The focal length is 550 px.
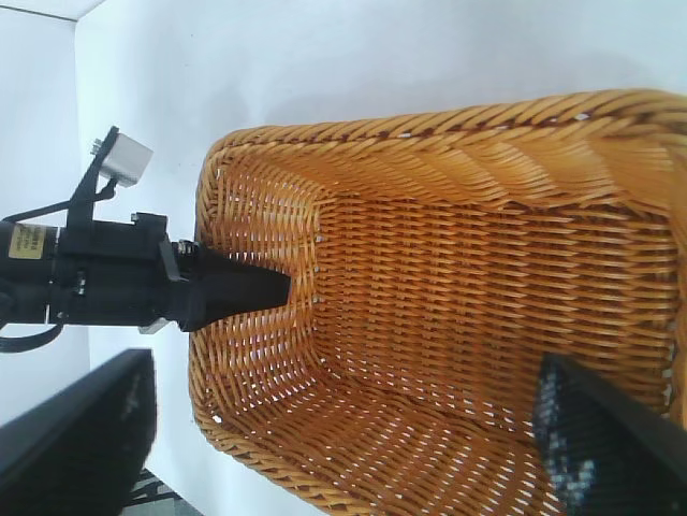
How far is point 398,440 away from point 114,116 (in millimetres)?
480

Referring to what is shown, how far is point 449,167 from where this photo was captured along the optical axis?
9.54 inches

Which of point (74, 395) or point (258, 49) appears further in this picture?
point (258, 49)

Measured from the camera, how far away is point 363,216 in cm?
33.7

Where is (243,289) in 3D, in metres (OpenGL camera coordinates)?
(-0.064, -0.023, -0.327)

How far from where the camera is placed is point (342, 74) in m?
0.357

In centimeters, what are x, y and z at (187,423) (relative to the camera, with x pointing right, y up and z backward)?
(-15.0, -15.9, -50.9)

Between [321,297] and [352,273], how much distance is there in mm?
33

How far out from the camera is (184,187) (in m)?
0.501

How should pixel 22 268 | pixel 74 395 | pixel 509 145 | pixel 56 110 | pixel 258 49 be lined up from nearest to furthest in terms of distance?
pixel 74 395 < pixel 509 145 < pixel 22 268 < pixel 258 49 < pixel 56 110

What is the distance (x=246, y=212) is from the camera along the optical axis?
34.1cm

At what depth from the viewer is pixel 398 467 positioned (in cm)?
27.4

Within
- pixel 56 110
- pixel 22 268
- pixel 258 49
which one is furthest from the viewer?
pixel 56 110

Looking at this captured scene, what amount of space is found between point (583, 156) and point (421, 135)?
0.061 meters

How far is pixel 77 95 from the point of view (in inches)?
26.91

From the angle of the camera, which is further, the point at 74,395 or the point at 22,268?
the point at 22,268

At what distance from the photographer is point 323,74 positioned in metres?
0.369

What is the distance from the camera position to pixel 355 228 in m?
0.344

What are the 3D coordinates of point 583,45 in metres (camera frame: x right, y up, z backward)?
(0.108, 0.095, -0.253)

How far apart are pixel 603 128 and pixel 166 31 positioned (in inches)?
17.87

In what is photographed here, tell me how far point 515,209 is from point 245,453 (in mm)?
196

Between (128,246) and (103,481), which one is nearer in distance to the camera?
(103,481)

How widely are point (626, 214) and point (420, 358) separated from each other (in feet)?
0.437
